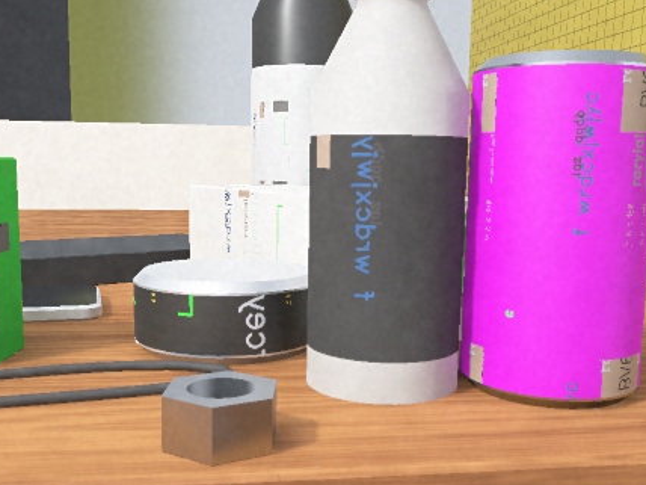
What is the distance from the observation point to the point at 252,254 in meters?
0.415

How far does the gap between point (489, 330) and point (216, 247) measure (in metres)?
0.227

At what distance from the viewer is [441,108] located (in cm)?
25.5

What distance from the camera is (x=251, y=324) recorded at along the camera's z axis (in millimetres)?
305

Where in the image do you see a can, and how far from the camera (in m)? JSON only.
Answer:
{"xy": [559, 225], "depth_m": 0.251}

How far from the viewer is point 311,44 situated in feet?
1.693

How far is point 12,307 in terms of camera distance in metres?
0.317

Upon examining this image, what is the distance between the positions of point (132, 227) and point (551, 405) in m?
0.742

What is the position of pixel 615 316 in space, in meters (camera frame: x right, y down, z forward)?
(0.100, 0.025, 0.255)

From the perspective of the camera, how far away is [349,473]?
8.07 inches

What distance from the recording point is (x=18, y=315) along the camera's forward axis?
1.059 feet

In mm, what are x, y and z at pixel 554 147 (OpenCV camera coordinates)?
(77, -31, 249)

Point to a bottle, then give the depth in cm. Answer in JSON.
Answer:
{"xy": [387, 194], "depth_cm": 25.4}

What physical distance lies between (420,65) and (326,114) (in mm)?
36

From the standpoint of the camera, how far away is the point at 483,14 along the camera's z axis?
1.270 metres
